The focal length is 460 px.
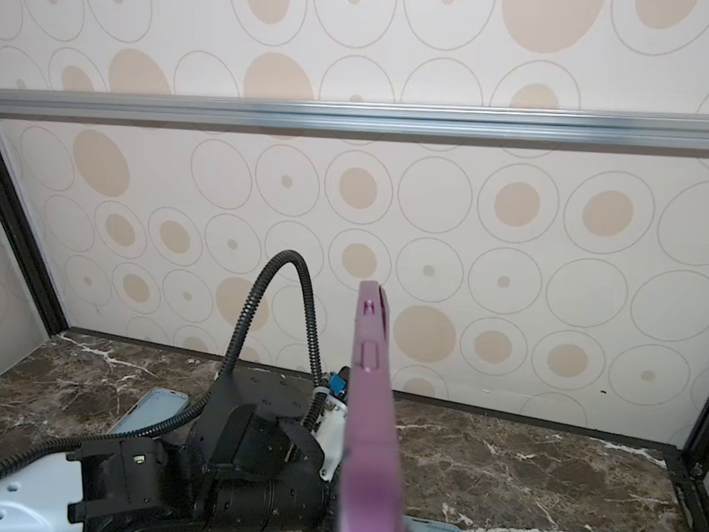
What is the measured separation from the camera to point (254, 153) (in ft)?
2.291

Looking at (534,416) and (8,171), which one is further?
(8,171)

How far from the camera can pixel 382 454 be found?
66 mm

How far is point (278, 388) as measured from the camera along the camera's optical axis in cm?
35.9

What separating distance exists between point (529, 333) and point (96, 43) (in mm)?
752

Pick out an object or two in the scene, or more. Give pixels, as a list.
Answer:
- purple phone (371,446)

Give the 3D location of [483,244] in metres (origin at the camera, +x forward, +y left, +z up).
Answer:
(0.648, -0.184, 0.026)

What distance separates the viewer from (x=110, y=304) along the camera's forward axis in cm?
93.1

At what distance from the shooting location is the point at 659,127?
0.497 m

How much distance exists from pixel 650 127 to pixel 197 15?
1.881 feet

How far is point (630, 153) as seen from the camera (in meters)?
0.540

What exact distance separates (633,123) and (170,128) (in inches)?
24.81

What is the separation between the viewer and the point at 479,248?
651mm

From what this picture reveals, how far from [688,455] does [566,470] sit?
21.1 cm

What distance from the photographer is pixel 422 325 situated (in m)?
0.734

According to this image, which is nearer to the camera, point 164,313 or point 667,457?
point 667,457

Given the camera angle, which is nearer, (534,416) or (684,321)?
(684,321)

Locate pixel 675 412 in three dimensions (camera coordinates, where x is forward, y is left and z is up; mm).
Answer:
(652, -480, -206)
